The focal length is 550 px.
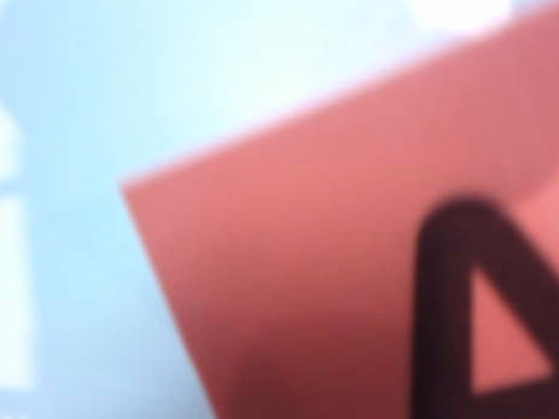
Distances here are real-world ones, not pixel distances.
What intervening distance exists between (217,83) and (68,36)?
3.2 centimetres

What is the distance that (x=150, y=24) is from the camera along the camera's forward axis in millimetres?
107

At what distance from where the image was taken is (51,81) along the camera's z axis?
0.371ft

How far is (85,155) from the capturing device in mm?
114

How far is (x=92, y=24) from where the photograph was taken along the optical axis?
0.109 meters

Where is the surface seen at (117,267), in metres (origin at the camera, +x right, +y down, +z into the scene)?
(-0.035, 0.012, 0.117)

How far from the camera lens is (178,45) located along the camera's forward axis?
4.19 inches

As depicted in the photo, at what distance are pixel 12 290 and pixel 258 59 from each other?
7.5 centimetres

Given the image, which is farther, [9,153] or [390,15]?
[9,153]

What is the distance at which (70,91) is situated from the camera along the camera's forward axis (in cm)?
11.3

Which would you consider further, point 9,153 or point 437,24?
point 9,153

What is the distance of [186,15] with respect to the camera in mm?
105

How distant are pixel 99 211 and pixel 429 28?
7.4 centimetres

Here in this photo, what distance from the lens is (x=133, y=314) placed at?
0.118m

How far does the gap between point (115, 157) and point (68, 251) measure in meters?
0.024

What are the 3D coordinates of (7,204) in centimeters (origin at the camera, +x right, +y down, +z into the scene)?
(-5.9, -0.1, 12.0)

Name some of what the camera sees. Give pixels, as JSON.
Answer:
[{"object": "orange block", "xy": [368, 304]}]
